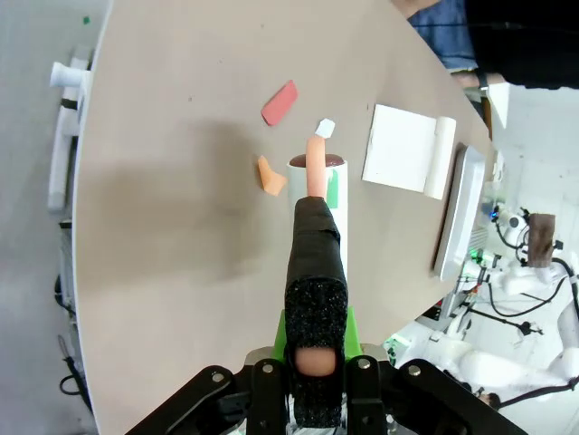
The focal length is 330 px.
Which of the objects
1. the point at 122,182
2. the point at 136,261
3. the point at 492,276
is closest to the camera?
the point at 122,182

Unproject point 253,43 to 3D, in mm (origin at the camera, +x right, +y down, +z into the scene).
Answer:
(-36, -162, 243)

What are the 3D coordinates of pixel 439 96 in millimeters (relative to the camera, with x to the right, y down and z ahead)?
(283, -274, 566)

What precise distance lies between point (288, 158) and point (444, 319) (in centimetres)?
214.2

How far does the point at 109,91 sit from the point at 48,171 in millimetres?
839

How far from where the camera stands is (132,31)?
0.553 feet

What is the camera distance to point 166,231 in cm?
23.6

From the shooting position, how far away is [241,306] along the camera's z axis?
0.319 m

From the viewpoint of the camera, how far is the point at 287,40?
10.51 inches

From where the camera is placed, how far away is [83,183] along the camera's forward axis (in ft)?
0.587

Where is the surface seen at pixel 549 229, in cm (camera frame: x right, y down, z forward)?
(77.6, -1.7, 79.3)

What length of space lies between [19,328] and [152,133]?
1.027m

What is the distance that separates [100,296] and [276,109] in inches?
8.48

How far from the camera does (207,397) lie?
3.41 inches

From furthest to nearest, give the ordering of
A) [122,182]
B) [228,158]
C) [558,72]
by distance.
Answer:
[558,72] → [228,158] → [122,182]

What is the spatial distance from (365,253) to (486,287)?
2.362m

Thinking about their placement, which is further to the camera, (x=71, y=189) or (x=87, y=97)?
(x=71, y=189)

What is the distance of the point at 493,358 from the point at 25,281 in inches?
58.44

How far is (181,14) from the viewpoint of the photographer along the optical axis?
189 millimetres

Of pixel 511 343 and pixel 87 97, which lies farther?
pixel 511 343

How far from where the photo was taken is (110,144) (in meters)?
0.186

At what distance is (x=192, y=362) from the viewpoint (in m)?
0.288

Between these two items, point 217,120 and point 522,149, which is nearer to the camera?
point 217,120
